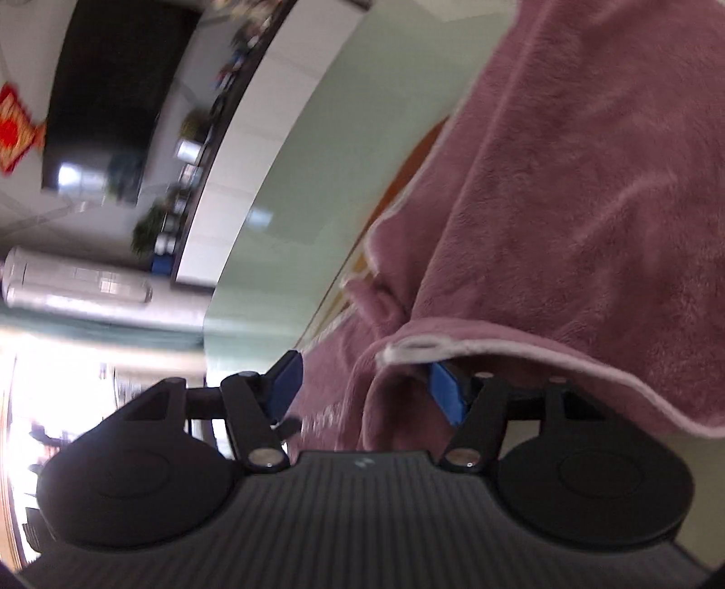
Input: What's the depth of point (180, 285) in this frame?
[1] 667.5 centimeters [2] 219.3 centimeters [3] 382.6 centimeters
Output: [2]
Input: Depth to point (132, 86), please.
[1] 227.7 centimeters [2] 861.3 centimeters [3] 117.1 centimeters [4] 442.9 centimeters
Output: [3]
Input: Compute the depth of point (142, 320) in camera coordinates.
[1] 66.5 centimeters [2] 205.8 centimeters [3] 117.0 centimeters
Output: [2]
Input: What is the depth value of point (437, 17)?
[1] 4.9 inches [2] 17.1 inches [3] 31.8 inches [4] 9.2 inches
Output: [4]
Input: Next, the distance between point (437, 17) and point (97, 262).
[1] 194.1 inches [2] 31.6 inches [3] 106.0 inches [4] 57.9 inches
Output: [3]
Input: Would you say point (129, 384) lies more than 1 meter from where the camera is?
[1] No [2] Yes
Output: [2]
